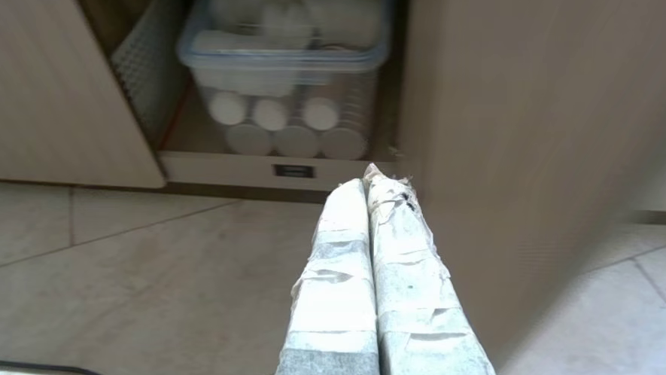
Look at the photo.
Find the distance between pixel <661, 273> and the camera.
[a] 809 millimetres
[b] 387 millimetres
a
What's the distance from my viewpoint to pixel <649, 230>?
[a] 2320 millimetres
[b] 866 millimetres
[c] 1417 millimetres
b
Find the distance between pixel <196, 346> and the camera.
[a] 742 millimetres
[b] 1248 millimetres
a
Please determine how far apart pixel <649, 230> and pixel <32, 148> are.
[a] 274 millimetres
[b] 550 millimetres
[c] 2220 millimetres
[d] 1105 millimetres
d
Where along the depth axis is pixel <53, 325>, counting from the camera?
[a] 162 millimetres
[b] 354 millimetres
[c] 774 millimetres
c
